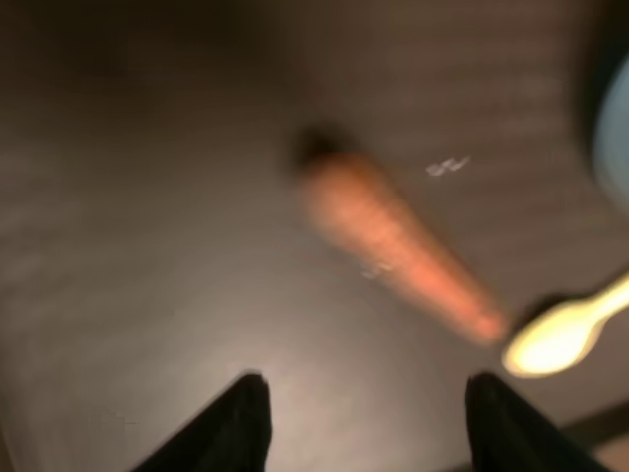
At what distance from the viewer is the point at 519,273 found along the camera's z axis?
0.761 feet

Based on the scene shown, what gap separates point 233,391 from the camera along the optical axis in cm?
8.6

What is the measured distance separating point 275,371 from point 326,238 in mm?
62

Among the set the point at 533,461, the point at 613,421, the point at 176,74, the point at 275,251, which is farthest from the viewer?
the point at 613,421

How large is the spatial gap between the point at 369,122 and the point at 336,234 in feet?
0.16

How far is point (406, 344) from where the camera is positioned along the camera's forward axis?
0.733 ft

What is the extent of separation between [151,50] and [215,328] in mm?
110

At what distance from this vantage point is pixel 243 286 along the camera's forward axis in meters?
0.20

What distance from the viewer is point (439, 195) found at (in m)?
0.21

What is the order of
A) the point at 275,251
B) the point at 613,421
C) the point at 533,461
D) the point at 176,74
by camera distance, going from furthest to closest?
the point at 613,421 > the point at 275,251 > the point at 176,74 > the point at 533,461

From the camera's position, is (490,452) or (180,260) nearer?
(490,452)

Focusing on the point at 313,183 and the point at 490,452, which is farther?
the point at 313,183

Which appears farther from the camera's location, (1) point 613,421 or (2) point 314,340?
(1) point 613,421

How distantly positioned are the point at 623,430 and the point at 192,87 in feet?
0.97

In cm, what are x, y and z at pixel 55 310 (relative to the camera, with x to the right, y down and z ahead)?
(-9.5, 2.7, 18.4)

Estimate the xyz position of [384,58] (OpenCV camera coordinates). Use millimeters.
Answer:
(30, -75, 196)

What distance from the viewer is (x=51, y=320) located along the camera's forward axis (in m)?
0.18

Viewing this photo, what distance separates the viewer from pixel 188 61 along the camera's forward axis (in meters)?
0.18

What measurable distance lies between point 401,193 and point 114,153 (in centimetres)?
11.6

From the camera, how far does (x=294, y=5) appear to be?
184 millimetres

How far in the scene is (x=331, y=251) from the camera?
20.6cm

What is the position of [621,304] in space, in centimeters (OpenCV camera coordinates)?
(17.4, 3.9, 25.0)

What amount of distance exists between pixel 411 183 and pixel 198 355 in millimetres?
117
